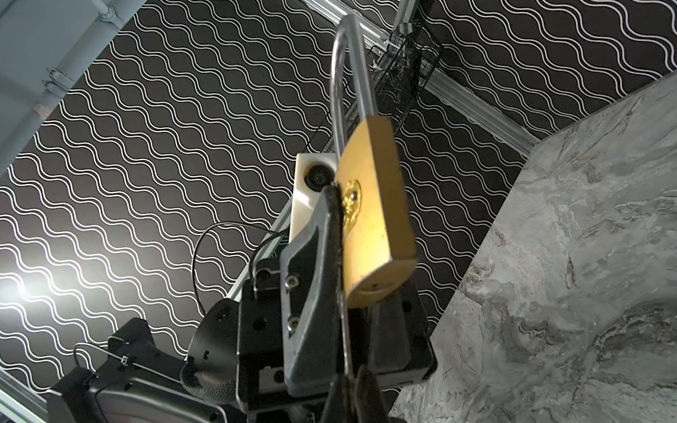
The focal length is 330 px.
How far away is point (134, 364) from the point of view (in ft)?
1.050

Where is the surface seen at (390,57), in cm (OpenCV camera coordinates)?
(12.3, -34.0, 75.1)

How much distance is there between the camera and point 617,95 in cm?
53.3

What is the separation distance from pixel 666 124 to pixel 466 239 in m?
0.423

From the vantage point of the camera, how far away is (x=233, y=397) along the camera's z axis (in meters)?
0.229

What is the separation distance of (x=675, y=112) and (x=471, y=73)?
40.4 centimetres

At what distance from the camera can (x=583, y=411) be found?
0.923ft

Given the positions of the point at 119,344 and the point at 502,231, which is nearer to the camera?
the point at 119,344

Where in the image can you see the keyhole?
[376, 286]

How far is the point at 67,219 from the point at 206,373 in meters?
0.692

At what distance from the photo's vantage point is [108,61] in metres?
0.758

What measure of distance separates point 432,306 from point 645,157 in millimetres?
473

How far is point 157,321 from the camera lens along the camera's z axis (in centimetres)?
70.5

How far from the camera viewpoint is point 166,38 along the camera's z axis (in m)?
0.771

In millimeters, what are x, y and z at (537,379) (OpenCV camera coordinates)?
(220, 172, 348)

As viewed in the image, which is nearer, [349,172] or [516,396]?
[349,172]

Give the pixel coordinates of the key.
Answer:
(344, 327)

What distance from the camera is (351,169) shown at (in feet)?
0.358

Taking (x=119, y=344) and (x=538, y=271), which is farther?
(x=538, y=271)

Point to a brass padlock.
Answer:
(376, 206)
